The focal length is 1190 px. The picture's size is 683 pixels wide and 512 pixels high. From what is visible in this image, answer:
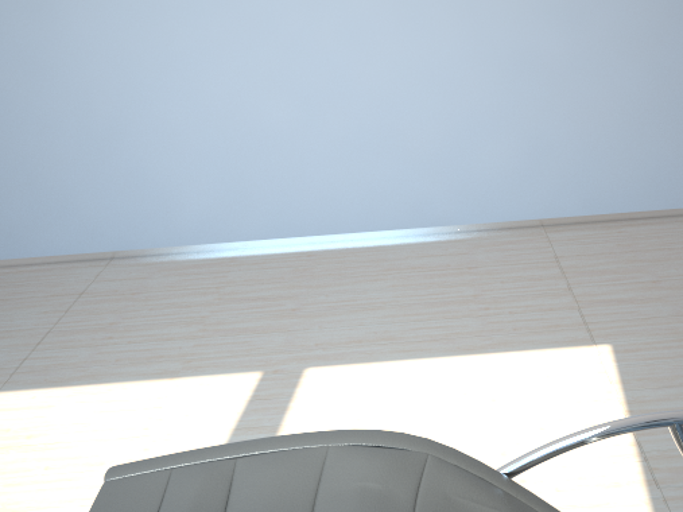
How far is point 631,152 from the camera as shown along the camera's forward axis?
6.43 m

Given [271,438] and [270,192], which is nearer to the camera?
[271,438]

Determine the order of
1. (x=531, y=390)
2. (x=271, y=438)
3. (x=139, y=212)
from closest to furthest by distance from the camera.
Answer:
(x=271, y=438) → (x=531, y=390) → (x=139, y=212)

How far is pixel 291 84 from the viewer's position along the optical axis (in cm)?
642

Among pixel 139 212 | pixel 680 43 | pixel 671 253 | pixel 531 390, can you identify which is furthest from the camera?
pixel 139 212

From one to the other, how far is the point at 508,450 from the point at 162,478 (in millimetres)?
1783

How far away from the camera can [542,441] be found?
3957 millimetres

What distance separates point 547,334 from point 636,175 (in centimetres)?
189

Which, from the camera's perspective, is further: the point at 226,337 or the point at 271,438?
the point at 226,337

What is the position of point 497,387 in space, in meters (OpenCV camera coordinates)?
(0.58, 0.49, 4.43)

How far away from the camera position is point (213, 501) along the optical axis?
2284 mm

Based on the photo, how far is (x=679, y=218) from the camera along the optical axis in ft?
21.1

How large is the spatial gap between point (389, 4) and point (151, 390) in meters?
2.58

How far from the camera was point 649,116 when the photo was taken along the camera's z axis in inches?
251

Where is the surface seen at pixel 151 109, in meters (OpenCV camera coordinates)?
(-1.01, -0.79, 6.50)

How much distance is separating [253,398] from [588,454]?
1350mm

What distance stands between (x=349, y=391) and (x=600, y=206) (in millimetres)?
2539

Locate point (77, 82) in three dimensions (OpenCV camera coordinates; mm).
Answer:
(-1401, -927, 6485)

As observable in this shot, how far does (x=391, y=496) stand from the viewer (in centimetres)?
226

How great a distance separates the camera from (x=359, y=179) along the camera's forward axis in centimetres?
655

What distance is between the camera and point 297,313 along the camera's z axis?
551 cm

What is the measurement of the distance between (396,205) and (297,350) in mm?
1755

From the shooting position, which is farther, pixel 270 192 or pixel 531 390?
pixel 270 192
